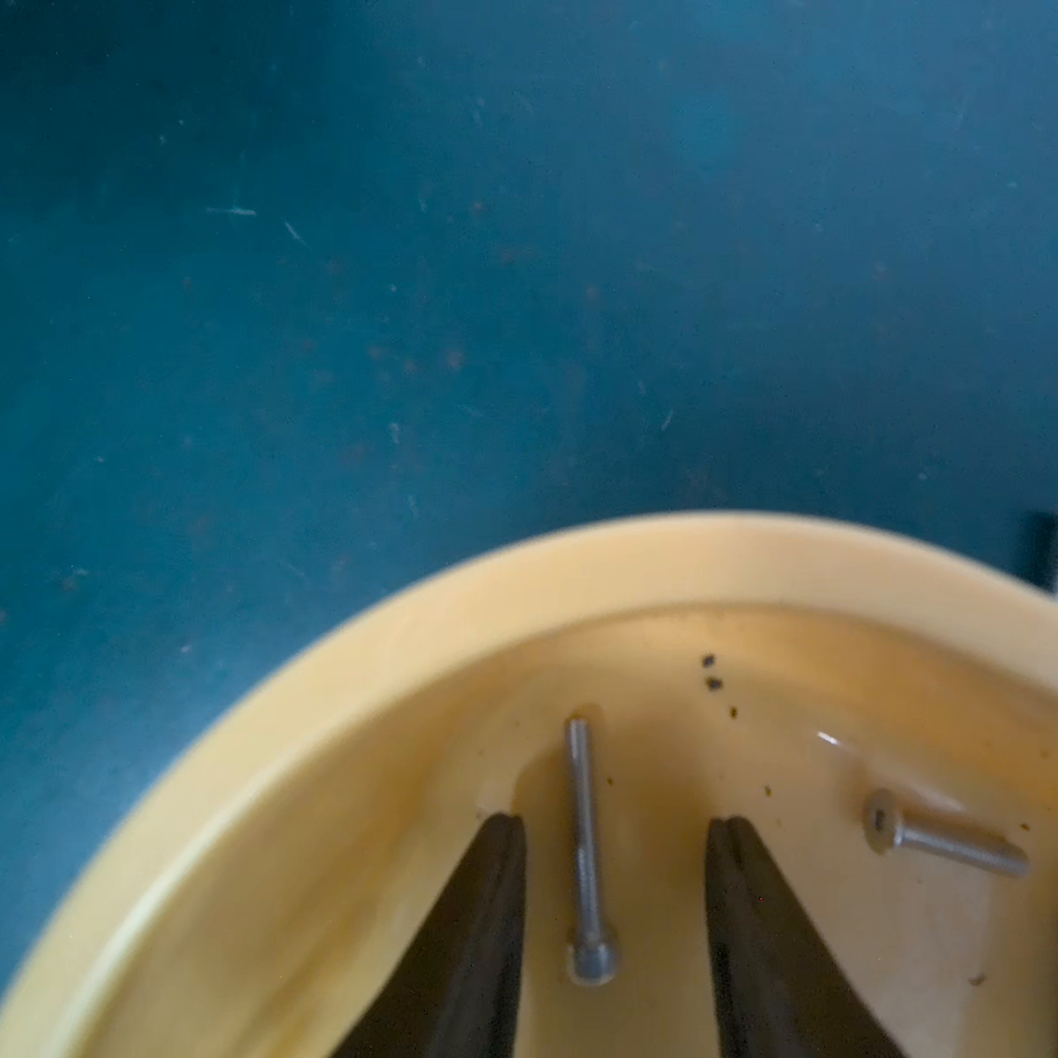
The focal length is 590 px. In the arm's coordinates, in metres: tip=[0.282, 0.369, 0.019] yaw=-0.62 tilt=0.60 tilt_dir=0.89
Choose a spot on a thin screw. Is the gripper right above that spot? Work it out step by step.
Thin screw: at (587, 852)
Going straight down, the gripper lands at: (603, 855)
Error right in the picture ≈ -0.003 m
Error up in the picture ≈ 0.000 m
Picture right, in the arm's axes = (cos(yaw), sin(yaw)) = (cos(-0.62), sin(-0.62)) = (0.814, -0.581)
Picture up, in the arm's axes = (-sin(yaw), cos(yaw)) = (0.581, 0.814)
Move = error right × picture right + error up × picture up = -0.003 × (0.814, -0.581) + 0.000 × (0.581, 0.814) = (-0.002, 0.002) m
New position = tip + move = (0.282, 0.369) + (-0.002, 0.002) = (0.280, 0.371) m
Distance to move = √((-0.002)² + 0.002²) = 0.003 m
Lined up (within 0.02 m)? 0.003 < 0.02, so yes
